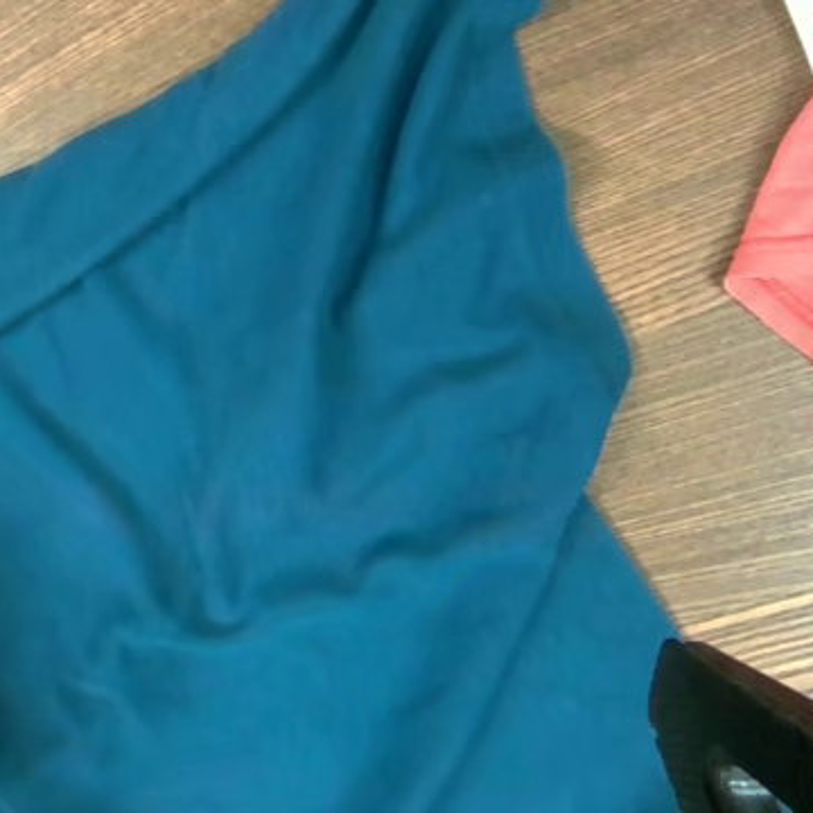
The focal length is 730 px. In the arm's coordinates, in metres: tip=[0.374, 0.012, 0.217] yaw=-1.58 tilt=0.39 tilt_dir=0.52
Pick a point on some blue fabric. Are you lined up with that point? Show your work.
Blue fabric: pixel (165, 436)
Where the gripper would land: (426, 439)
Error right in the image ~ -0.121 m
Error up in the image ~ -0.003 m
Image right, in the arm's axes = (cos(yaw), sin(yaw)) = (cos(-1.58), sin(-1.58)) = (-0.009, -1.000)
Image up, in the arm's axes = (-sin(yaw), cos(yaw)) = (1.000, -0.009)
Move = error right * image right + error up * image up = -0.121 * (-0.009, -1.000) + (-0.003) * (1.000, -0.009) = (-0.002, 0.121) m
New position = tip + move = (0.374, 0.012) + (-0.002, 0.121) = (0.372, 0.133) m
Length of the move = sqrt((-0.002)**2 + 0.121**2) = 0.121 m
Lined up (within 0.02 m)? 0.121 >= 0.02, so no
